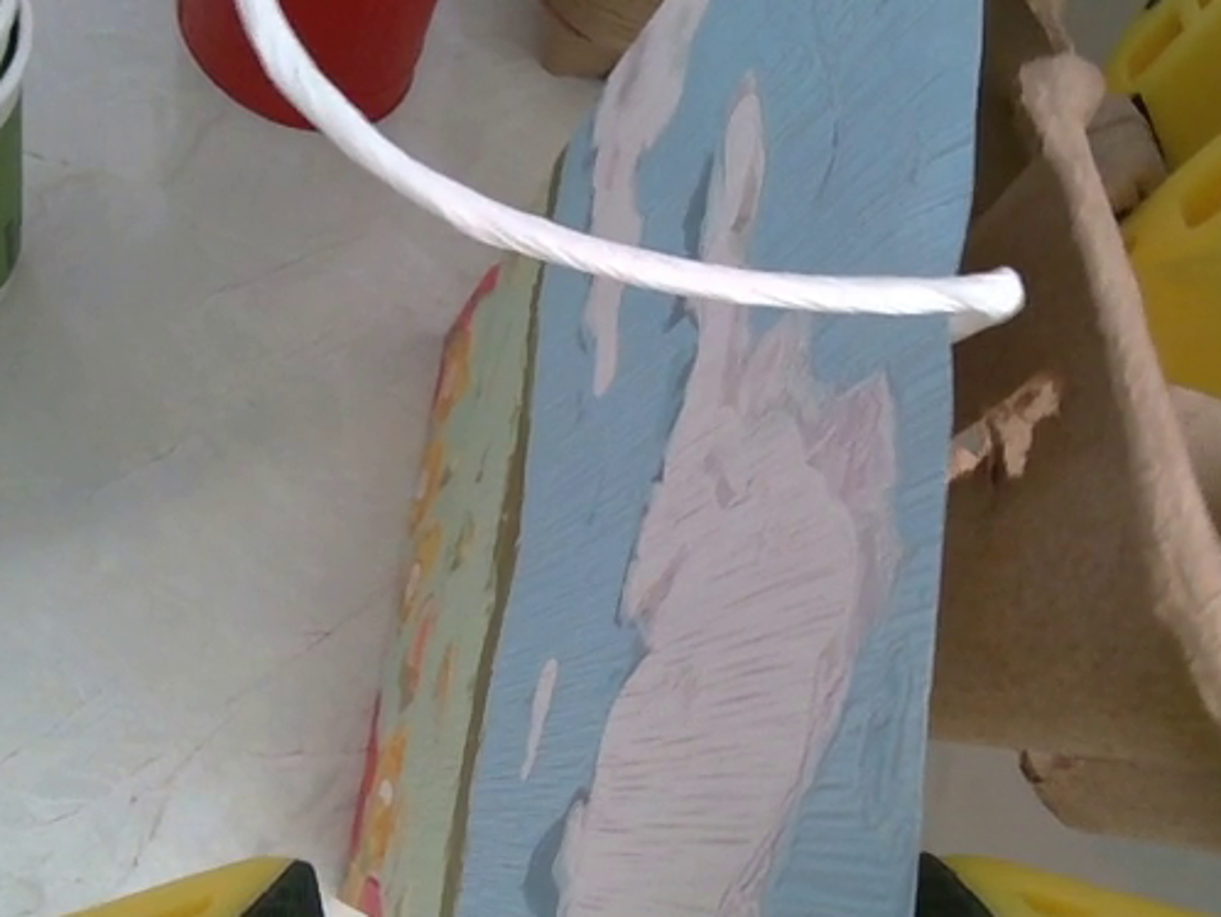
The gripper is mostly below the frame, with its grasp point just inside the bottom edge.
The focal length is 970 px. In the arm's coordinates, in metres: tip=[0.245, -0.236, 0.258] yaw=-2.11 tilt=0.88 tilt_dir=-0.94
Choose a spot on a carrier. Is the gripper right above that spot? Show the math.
Carrier: pixel (1111, 663)
Going straight down, the gripper lands at: (278, 890)
Offset right in the image ≈ 0.041 m
Offset up in the image ≈ 0.022 m
Image right, in the arm's axes = (cos(yaw), sin(yaw)) = (cos(-2.11), sin(-2.11)) = (-0.513, -0.858)
Image up, in the arm's axes = (-sin(yaw), cos(yaw)) = (0.858, -0.513)
Move = offset right × image right + offset up × image up = 0.041 × (-0.513, -0.858) + 0.022 × (0.858, -0.513) = (-0.002, -0.046) m
New position = tip + move = (0.245, -0.236) + (-0.002, -0.046) = (0.243, -0.282) m
Distance to move = √((-0.002)² + (-0.046)²) = 0.046 m
Lined up (within 0.02 m)? 0.046 ≥ 0.02, so no
